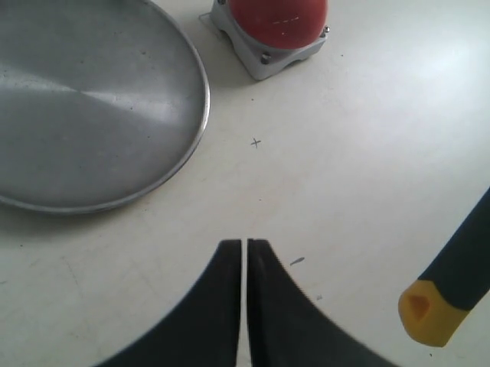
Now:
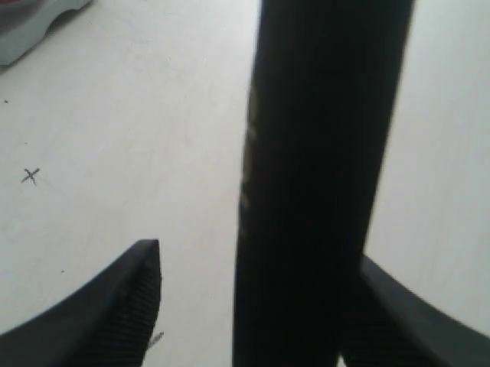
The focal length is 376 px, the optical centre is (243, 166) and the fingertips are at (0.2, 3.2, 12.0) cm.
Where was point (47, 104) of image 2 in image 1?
[272, 107]
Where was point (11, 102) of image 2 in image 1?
[255, 100]
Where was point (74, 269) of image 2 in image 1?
[266, 199]
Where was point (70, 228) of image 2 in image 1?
[268, 178]
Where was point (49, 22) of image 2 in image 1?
[287, 64]
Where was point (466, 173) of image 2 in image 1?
out of view
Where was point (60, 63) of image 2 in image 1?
[284, 87]
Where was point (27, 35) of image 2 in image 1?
[276, 67]
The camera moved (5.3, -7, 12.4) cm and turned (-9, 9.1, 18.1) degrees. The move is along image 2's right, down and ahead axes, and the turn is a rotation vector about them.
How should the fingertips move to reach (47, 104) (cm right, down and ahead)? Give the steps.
Match in image 1: (272, 107)
Lens distortion: small
Without the rotation = (272, 107) rotated by (9, -9.1, -18.1) degrees = (183, 48)
Parallax in x = 183 - 47 = 136 px
Pixels from centre = 183 - 243 = -60 px
Depth = (focal length × move right - pixels from centre × move ahead) / parallax = (376 × 5.3 - (-60) × 12.4) / 136 = (1992.8 - (-744)) / 136 = 2736.8 / 136 = 20.1 cm
Right of the camera ≈ -10.3 cm
Down from the camera ≈ -3.3 cm
Offset = (right, down, depth) - fingertips = (-10.3, -3.3, 20.1) - (0.2, 3.2, 12.0) = (-10.5, -6.5, 8.1) cm
Between the fingers? no
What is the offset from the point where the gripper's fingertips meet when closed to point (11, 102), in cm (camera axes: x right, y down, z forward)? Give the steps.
Match in image 1: (255, 100)
Lens distortion: small
Without the rotation = (255, 100) rotated by (9, -9.1, -18.1) degrees = (163, 46)
Parallax in x = 163 - 11 = 152 px
Pixels from centre = 163 - 243 = -80 px
Depth = (focal length × move right - pixels from centre × move ahead) / parallax = (376 × 5.3 - (-80) × 12.4) / 152 = (1992.8 - (-992)) / 152 = 2984.8 / 152 = 19.6 cm
Right of the camera ≈ -11.9 cm
Down from the camera ≈ -3.3 cm
Offset = (right, down, depth) - fingertips = (-11.9, -3.3, 19.6) - (0.2, 3.2, 12.0) = (-12.1, -6.5, 7.6) cm
Between the fingers? no
